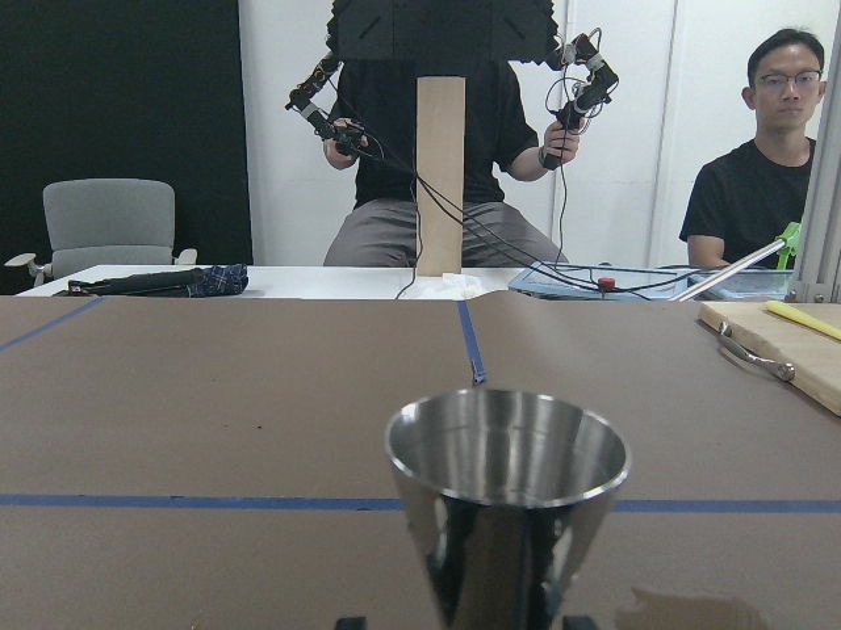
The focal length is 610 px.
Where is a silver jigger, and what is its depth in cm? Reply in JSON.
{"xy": [509, 475], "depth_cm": 15.3}
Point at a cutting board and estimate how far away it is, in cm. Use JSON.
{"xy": [766, 334], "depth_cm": 51.4}
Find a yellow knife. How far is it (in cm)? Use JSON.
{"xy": [778, 307], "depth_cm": 57.1}
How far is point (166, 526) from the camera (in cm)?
28.6
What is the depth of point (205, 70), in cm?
223.7
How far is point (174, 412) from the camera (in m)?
0.406
